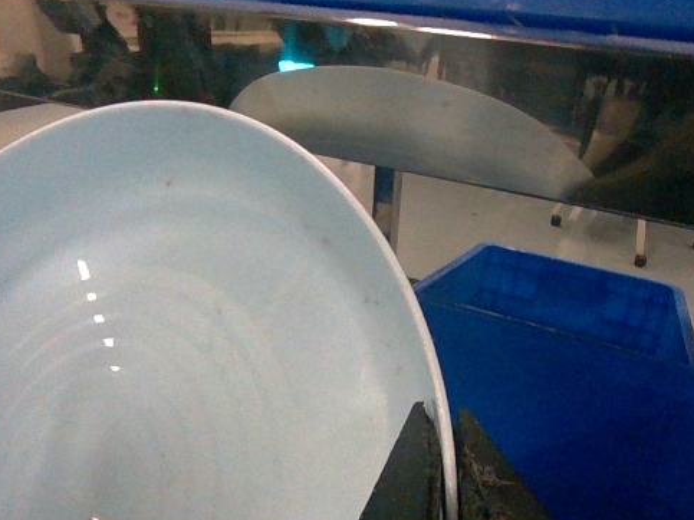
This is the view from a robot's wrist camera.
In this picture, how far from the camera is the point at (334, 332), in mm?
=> 118 mm
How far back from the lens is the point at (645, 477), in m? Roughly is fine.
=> 0.52 m
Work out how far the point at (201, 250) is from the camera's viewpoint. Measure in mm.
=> 142 mm
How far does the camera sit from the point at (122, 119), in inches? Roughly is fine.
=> 6 in
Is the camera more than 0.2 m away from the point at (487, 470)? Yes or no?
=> no
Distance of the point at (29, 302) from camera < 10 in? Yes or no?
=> yes
